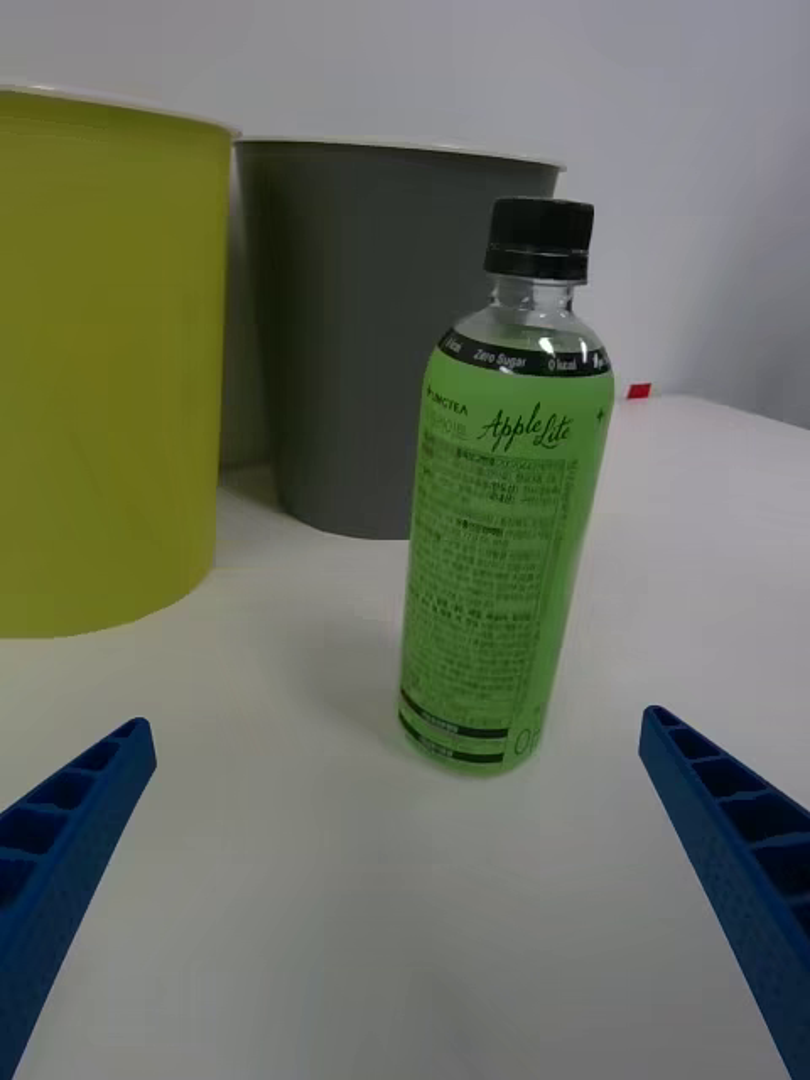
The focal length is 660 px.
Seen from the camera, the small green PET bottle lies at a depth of 209 mm.
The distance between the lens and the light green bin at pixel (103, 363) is 276 mm.
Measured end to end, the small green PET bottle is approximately 201 mm.
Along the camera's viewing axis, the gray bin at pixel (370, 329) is 375 mm out.
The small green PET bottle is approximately 60 mm in width.
